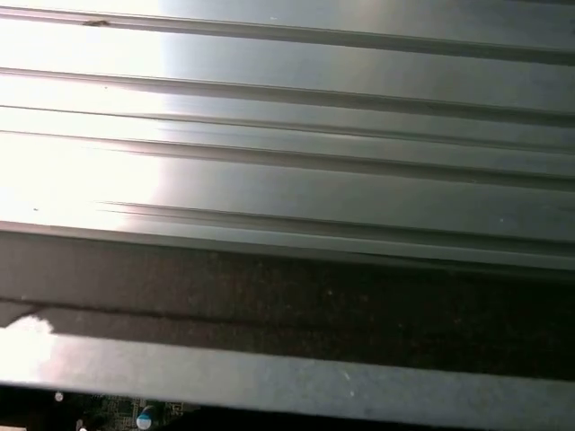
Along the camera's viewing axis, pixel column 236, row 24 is 20.8 centimetres out.
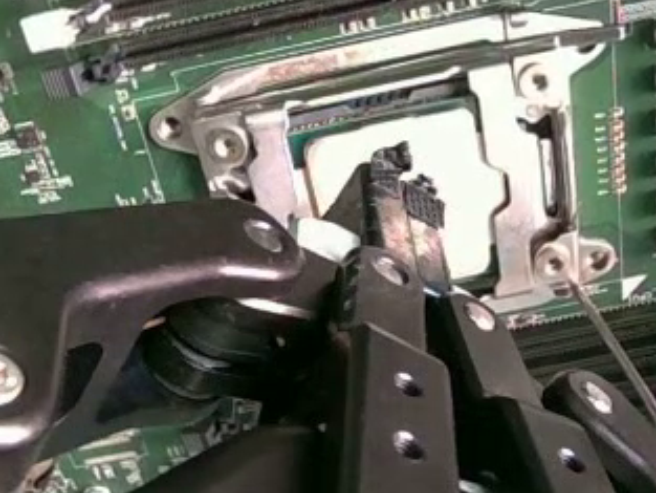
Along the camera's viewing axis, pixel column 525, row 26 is 17.9 centimetres out.
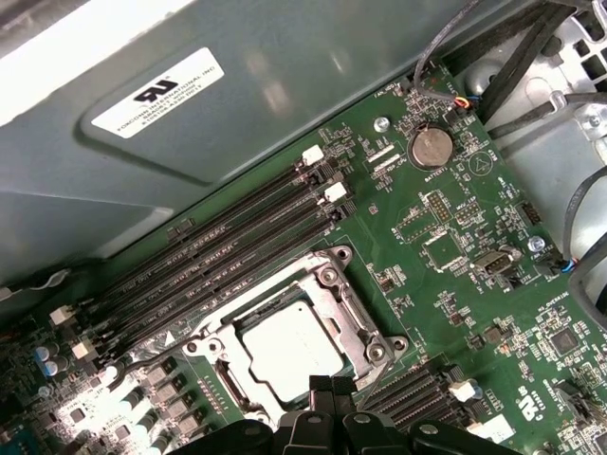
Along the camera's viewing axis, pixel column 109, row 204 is 13.4 centimetres out.
